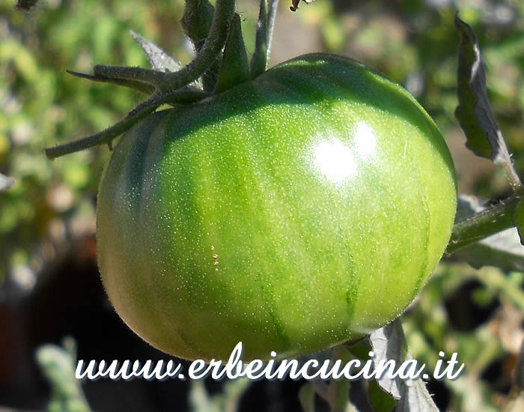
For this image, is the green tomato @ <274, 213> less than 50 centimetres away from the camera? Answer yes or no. yes
